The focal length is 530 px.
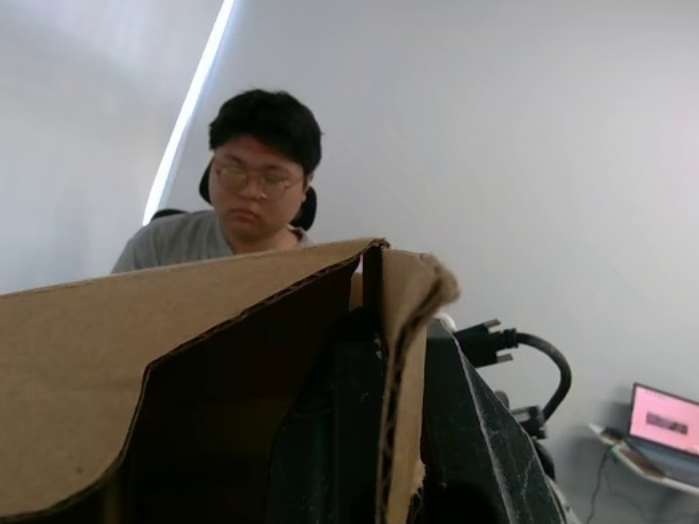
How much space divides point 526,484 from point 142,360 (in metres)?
0.053

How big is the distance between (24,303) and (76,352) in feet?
0.080

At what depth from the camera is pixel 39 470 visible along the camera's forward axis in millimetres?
62

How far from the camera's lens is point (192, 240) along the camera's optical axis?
991 mm

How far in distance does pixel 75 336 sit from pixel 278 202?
859 mm

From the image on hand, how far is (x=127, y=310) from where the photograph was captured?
0.083 meters

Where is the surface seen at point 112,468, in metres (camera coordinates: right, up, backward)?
(-0.029, -0.025, -0.061)

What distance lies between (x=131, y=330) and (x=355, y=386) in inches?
1.41

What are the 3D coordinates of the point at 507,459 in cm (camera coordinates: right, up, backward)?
(2.0, -2.5, -6.5)

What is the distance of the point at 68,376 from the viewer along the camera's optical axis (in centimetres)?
7.3

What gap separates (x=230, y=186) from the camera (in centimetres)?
90.9

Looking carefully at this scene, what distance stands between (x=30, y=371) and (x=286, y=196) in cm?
86.5

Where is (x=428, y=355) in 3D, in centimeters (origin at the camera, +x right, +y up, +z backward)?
(1.1, -1.3, -7.3)

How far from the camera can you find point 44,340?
0.082 metres

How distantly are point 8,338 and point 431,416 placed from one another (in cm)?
7.1

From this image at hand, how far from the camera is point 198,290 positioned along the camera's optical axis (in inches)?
3.24

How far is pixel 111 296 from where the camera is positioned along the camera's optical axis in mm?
87

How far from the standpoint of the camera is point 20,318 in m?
0.089
